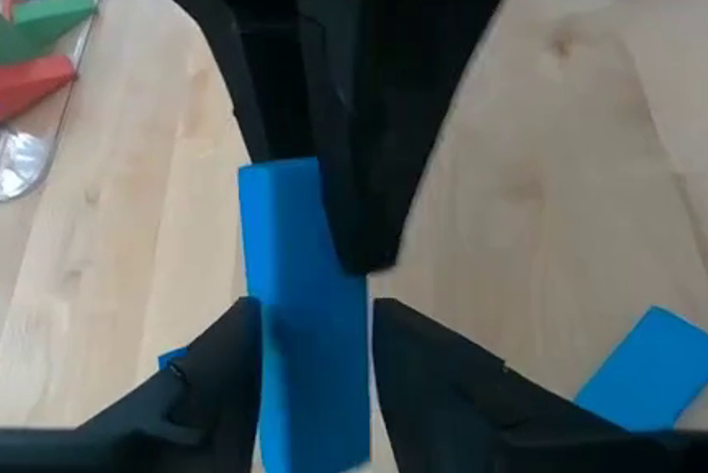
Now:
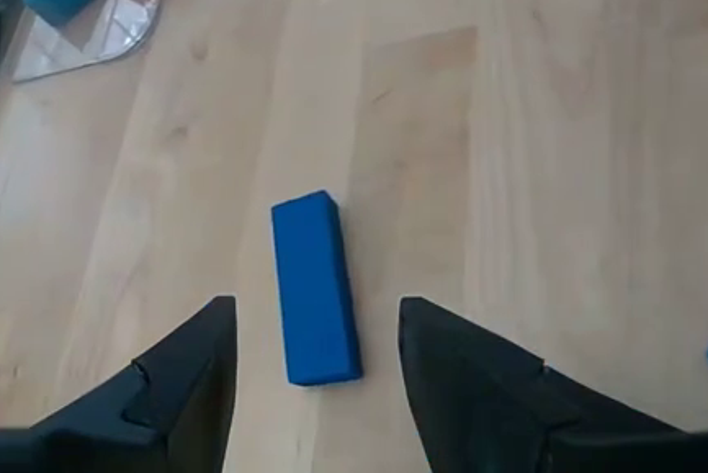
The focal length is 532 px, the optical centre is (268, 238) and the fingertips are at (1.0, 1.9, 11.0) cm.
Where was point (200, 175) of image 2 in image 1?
[94, 322]
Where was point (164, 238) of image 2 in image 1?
[59, 383]
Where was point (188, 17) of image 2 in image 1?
[80, 162]
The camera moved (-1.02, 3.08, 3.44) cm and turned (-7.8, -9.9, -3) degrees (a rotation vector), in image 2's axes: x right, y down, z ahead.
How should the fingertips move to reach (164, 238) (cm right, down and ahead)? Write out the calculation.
Match in image 1: (59, 383)
Lens distortion: small
Corrected for the turn = (59, 383) rotated by (7.8, 9.9, 3) degrees = (158, 294)
Shift in y = 294 - 238 = 56 px
Pixels from centre = 294 - 238 = 56 px
Depth = (focal length * move down - pixels from centre * move ahead) / shift = (532 * 3.08 - 56 * 3.44) / 56 = (1638.56 - 192.64) / 56 = 1445.92 / 56 = 25.8 cm
Right of the camera = (x - centre x) * depth / focal length = (164 - 268) * 25.8 / 532 = -5.0 cm
Down from the camera = (y - centre y) * depth / focal length = (238 - 238) * 25.8 / 532 = 0.0 cm
From the fingertips = (right, down, depth) - fingertips = (-5.0, 0.0, 25.8) - (1.0, 1.9, 11.0) = (-6.0, -1.9, 14.8) cm
Between the fingers? no
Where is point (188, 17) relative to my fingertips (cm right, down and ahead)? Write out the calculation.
Match in image 1: (80, 162)
Lens distortion: small
Corrected for the turn = (80, 162) rotated by (7.8, 9.9, 3) degrees = (180, 84)
Shift in y = 84 - 17 = 67 px
Pixels from centre = 84 - 238 = -154 px
Depth = (focal length * move down - pixels from centre * move ahead) / shift = (532 * 3.08 - (-154) * 3.44) / 67 = (1638.56 - (-529.76)) / 67 = 2168.32 / 67 = 32.4 cm
Right of the camera = (x - centre x) * depth / focal length = (188 - 268) * 32.4 / 532 = -4.9 cm
Down from the camera = (y - centre y) * depth / focal length = (17 - 238) * 32.4 / 532 = -13.5 cm
From the fingertips = (right, down, depth) - fingertips = (-4.9, -13.5, 32.4) - (1.0, 1.9, 11.0) = (-5.9, -15.4, 21.4) cm
Between the fingers? no
